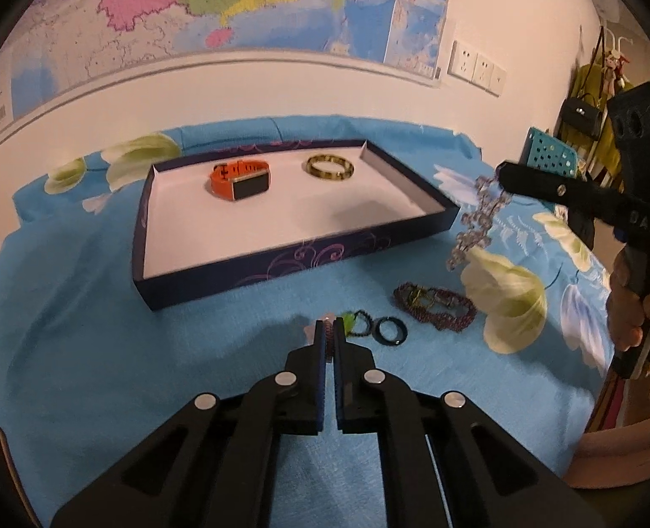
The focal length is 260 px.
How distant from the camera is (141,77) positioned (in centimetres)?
20.9

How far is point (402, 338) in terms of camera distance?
0.530ft

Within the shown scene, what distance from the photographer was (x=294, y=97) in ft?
1.11

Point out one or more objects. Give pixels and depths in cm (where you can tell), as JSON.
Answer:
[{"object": "teal chair", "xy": [552, 151]}, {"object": "black ring", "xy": [391, 331]}, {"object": "flower-print blue cloth", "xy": [93, 347]}, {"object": "clear crystal bead bracelet", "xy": [476, 225]}, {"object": "orange smartwatch", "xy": [240, 184], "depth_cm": 23.2}, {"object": "yellow-green bangle", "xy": [330, 167]}]

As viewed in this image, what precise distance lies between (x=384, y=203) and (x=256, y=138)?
0.684 ft

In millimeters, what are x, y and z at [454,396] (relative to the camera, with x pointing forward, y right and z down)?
(66, 40, 41)

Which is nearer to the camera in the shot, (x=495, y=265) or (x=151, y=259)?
(x=151, y=259)

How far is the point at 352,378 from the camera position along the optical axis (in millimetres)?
80

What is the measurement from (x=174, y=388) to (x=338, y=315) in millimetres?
114

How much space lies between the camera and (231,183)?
0.742 ft

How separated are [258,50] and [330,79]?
0.13 meters

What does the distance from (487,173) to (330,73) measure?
0.37m

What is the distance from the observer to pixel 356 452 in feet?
0.36

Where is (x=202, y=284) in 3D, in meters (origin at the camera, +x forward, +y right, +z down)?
(0.154, -0.079, 0.014)

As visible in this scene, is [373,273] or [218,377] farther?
[373,273]

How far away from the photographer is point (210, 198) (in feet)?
0.79

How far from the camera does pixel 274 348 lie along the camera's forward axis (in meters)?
0.15

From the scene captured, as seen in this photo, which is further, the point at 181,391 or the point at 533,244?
the point at 533,244
